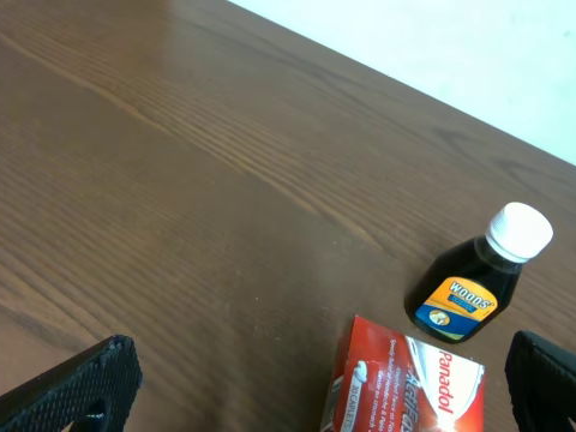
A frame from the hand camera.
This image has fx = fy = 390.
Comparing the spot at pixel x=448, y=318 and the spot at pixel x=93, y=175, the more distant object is the spot at pixel x=93, y=175.
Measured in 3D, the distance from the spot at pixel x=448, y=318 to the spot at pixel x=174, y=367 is 7.0 in.
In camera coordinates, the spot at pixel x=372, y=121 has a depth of 18.8 in.
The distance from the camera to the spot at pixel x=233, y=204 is 12.8 in.
